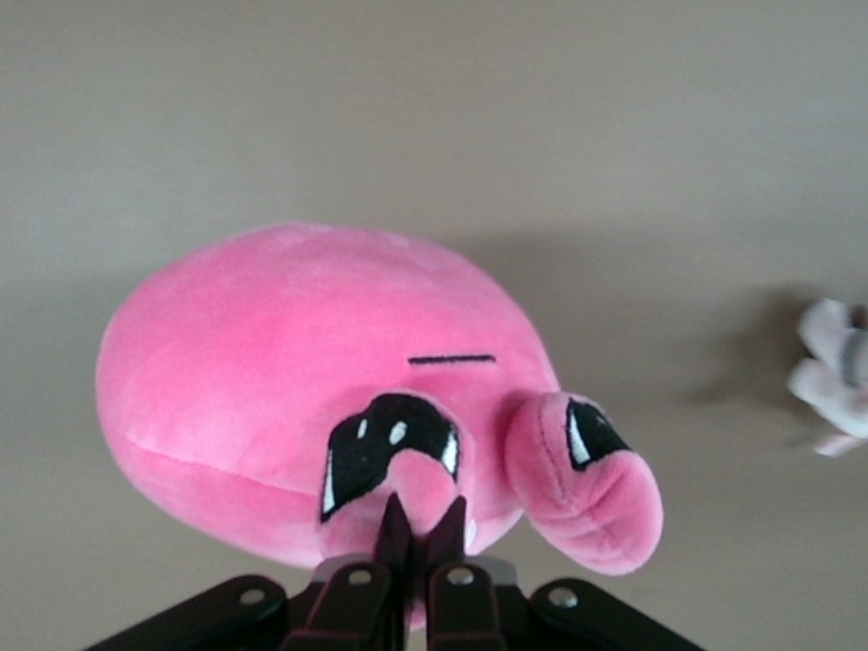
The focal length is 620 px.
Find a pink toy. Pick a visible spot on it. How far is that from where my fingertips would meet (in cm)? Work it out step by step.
Where the fingertips would meet: pixel (425, 553), depth ≈ 16.4 cm
Pink toy: pixel (302, 373), depth ≈ 19.6 cm
Forward = object depth - fingertip depth = 19.6 - 16.4 = 3.2 cm
Right of the fingertips ≈ -4.1 cm
Down from the fingertips ≈ -4.5 cm
Straight-line distance = sqrt(forward^2 + right^2 + down^2) = sqrt(3.2^2 + (-4.1)^2 + (-4.5)^2) = 6.9 cm
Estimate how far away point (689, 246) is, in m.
0.544
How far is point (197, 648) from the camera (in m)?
0.097
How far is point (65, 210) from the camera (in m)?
0.488
